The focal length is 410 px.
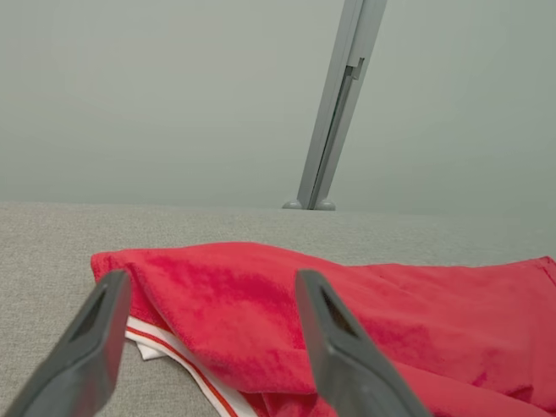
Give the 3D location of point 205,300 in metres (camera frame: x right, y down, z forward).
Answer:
(-0.045, 0.058, 0.251)

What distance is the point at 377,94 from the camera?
2.466 ft

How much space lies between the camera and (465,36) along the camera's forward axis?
73.6cm

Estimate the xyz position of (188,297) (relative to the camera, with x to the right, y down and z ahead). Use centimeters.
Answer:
(-5.5, 5.5, 24.9)

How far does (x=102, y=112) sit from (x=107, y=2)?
0.498 ft

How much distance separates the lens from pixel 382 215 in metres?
0.518

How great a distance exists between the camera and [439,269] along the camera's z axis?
0.372m

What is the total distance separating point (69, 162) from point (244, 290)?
0.519 metres

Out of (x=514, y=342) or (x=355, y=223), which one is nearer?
(x=514, y=342)

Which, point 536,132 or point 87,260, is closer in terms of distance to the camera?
point 87,260

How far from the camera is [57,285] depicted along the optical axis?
282 mm

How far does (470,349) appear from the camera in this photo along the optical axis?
254 mm

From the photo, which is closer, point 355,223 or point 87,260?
point 87,260

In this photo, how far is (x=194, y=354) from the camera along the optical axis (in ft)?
0.728

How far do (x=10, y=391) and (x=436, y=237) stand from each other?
1.422 ft

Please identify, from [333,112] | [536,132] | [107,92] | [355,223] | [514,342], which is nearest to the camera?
[514,342]

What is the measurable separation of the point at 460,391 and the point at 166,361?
0.163m

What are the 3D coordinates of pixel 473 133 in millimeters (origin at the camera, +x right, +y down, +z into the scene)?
(356, -136, 825)

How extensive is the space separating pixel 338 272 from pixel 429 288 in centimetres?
8.7

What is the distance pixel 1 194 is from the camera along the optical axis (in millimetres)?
633

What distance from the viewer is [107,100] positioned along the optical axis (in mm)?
624

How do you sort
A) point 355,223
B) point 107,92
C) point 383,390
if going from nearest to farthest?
1. point 383,390
2. point 355,223
3. point 107,92

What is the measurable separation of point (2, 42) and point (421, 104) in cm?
67.1
